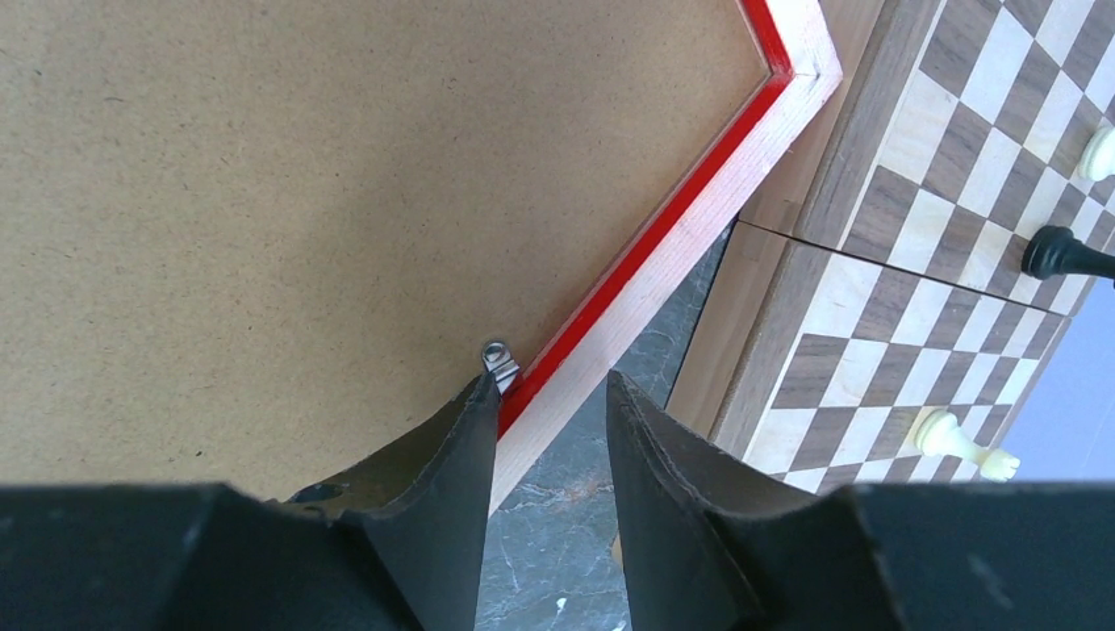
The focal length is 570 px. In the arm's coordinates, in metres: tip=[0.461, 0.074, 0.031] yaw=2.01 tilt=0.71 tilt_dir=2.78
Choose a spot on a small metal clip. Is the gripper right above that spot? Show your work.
Small metal clip: pixel (497, 358)
Spot straight below the gripper: (543, 376)
Offset right in the image ≈ -0.010 m
Offset up in the image ≈ 0.005 m
Image right, in the arm's axes = (cos(yaw), sin(yaw)) = (cos(2.01), sin(2.01)) = (-0.425, 0.905)
Image up, in the arm's axes = (-sin(yaw), cos(yaw)) = (-0.905, -0.425)
Move = offset right · image right + offset up · image up = -0.010 · (-0.425, 0.905) + 0.005 · (-0.905, -0.425) = (0.000, -0.011) m
Target = tip + move = (0.461, 0.074) + (0.000, -0.011) = (0.461, 0.063) m
Length of the move = √(0.000² + (-0.011)²) = 0.011 m
Lined up (within 0.02 m)? 0.011 < 0.02, so yes
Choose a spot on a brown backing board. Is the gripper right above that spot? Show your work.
Brown backing board: pixel (330, 189)
Spot straight below the gripper: (543, 376)
Offset right in the image ≈ -0.046 m
Offset up in the image ≈ 0.053 m
Image right, in the arm's axes = (cos(yaw), sin(yaw)) = (cos(2.01), sin(2.01)) = (-0.425, 0.905)
Image up, in the arm's axes = (-sin(yaw), cos(yaw)) = (-0.905, -0.425)
Move = offset right · image right + offset up · image up = -0.046 · (-0.425, 0.905) + 0.053 · (-0.905, -0.425) = (-0.028, -0.064) m
Target = tip + move = (0.461, 0.074) + (-0.028, -0.064) = (0.433, 0.010) m
Length of the move = √((-0.028)² + (-0.064)²) = 0.070 m
Lined up (within 0.02 m)? 0.070 ≥ 0.02, so no
